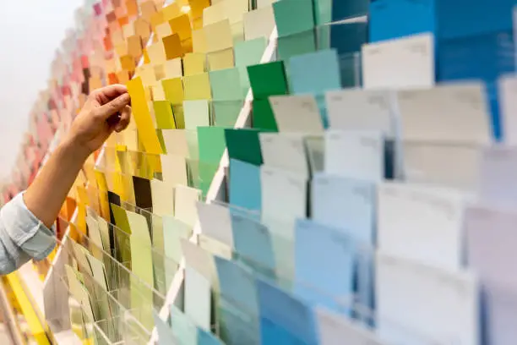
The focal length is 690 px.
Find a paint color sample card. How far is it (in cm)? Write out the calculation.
Location: (332, 262)
Edges: (313, 221), (335, 311)
Apparent span = sqrt((335 - 313)**2 + (311 - 221)**2) = 93 px
Physical span ~ 9.1 cm
Distance from the camera = focal length * physical span / apparent span = 690 * 9.1 / 93 = 67.5 cm
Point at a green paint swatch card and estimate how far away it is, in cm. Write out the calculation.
Location: (268, 79)
Edges: (251, 87), (284, 70)
Apparent span = sqrt((284 - 251)**2 + (87 - 70)**2) = 37 px
Physical span ~ 4.6 cm
Distance from the camera = focal length * physical span / apparent span = 690 * 4.6 / 37 = 85.8 cm
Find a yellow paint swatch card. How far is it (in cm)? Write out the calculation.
Location: (143, 117)
Edges: (133, 79), (154, 153)
Apparent span = sqrt((154 - 133)**2 + (153 - 79)**2) = 77 px
Physical span ~ 13.0 cm
Distance from the camera = focal length * physical span / apparent span = 690 * 13.0 / 77 = 116.5 cm
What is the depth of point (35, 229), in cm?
123.8
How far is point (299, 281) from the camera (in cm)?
70.4
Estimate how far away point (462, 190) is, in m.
0.601
